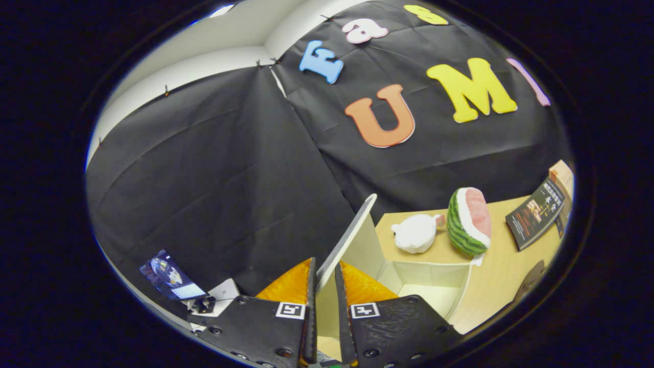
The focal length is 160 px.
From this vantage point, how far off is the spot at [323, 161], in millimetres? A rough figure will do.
approx. 937 mm

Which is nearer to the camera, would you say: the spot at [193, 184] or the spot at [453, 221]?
the spot at [453, 221]

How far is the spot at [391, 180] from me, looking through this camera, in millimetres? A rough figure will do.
approx. 812 mm

